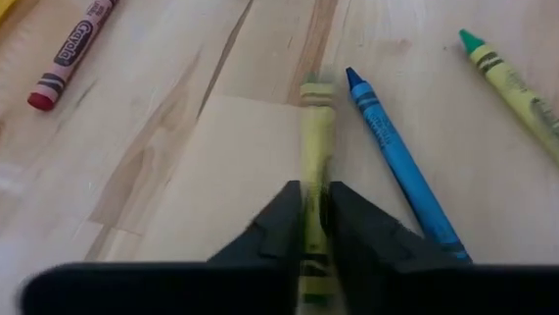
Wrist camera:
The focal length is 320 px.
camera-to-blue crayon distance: 10.3 cm
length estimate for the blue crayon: 7.3 cm
